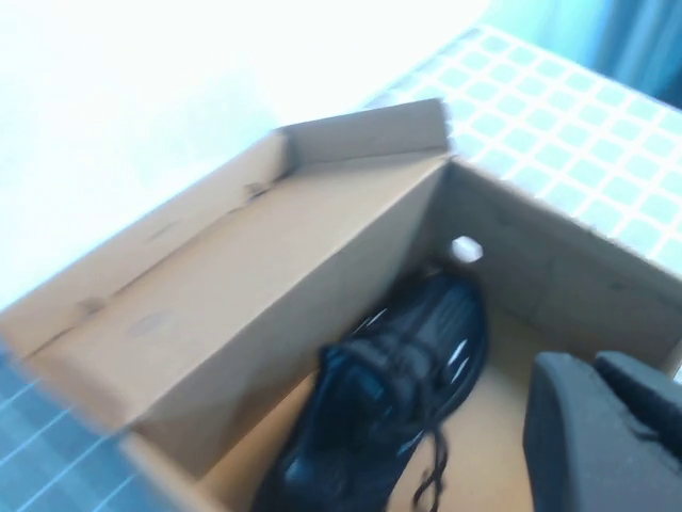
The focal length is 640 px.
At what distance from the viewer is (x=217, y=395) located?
403mm

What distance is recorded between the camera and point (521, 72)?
774 millimetres

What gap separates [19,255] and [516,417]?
1.257ft

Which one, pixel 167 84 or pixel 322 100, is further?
pixel 322 100

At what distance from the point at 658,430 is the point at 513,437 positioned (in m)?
0.413

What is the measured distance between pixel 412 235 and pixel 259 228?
0.122 meters

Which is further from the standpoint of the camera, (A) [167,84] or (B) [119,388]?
(A) [167,84]

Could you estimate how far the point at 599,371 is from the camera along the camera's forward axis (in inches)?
4.10

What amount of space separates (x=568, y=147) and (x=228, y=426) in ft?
1.545

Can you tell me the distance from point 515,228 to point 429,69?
0.356 metres

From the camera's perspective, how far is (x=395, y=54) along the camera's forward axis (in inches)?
27.90

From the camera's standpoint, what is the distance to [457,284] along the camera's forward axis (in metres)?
0.516

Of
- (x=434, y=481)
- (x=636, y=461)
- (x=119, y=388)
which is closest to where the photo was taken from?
(x=636, y=461)

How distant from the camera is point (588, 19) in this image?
1.096m

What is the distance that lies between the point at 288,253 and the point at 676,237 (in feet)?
1.282

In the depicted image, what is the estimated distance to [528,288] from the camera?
517 mm

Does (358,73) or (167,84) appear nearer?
(167,84)

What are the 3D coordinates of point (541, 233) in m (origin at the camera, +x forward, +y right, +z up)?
(0.472, 0.149, 0.027)

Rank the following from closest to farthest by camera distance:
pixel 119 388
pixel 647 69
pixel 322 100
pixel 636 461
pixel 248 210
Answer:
pixel 636 461
pixel 119 388
pixel 248 210
pixel 322 100
pixel 647 69

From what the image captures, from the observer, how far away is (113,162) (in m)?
0.489

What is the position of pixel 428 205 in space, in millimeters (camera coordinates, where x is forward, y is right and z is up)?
(502, 71, 51)

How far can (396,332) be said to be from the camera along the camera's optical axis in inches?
18.21

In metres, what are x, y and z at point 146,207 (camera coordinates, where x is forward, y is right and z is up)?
(0.541, -0.159, 0.053)
